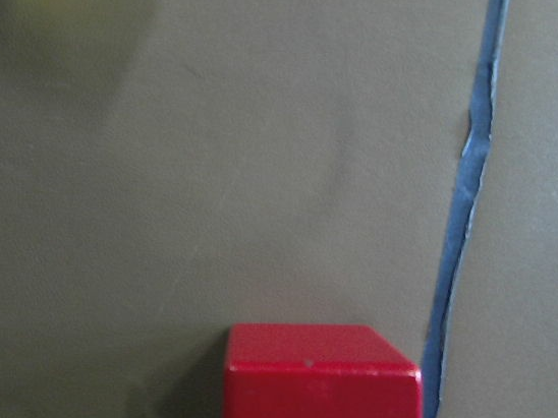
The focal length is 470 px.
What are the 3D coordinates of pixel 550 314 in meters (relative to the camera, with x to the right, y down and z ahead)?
(0.098, 0.038, 0.174)

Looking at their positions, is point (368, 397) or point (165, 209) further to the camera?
point (165, 209)

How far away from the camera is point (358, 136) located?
0.17 metres

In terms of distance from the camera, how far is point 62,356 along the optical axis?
15.9 cm

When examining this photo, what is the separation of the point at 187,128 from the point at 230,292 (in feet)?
0.19

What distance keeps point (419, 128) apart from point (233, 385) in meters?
0.11

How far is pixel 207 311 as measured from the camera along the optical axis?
164 millimetres

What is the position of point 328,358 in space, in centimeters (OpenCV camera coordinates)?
(1.3, 4.1, 12.9)

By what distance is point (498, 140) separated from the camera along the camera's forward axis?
0.569 ft

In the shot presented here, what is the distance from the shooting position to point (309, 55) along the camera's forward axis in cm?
16.8

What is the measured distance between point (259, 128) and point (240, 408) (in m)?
0.09

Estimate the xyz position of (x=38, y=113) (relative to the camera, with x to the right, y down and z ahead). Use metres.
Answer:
(-0.083, -0.033, 0.160)

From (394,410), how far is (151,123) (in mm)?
117

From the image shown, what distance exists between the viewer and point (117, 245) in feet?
0.53

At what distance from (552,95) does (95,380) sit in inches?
7.54

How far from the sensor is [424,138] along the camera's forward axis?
171 millimetres

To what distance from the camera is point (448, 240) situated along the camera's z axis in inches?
6.74

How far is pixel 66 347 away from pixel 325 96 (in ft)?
0.41

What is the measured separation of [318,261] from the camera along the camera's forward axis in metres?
0.17

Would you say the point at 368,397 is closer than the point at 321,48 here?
Yes
